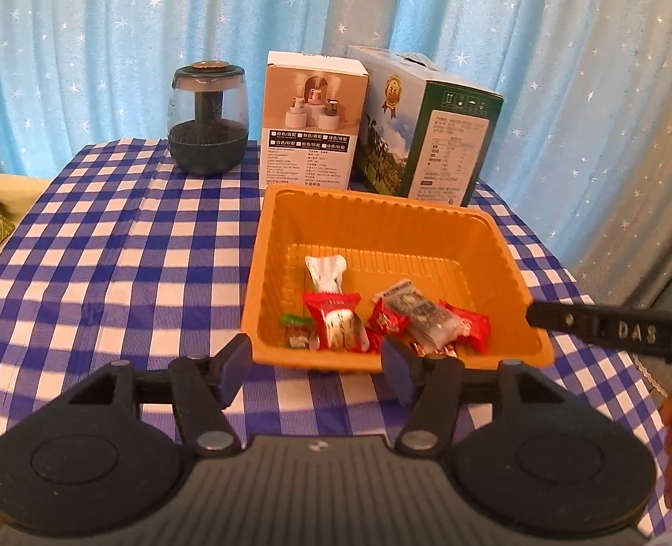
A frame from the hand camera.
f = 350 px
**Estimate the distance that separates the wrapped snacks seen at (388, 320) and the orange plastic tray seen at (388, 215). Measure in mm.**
131

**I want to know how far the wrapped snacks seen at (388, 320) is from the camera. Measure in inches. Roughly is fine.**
13

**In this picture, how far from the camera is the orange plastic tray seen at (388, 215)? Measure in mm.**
389

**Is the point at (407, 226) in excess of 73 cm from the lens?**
no

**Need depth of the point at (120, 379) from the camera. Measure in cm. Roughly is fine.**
8

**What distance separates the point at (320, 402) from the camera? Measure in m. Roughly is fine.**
0.28

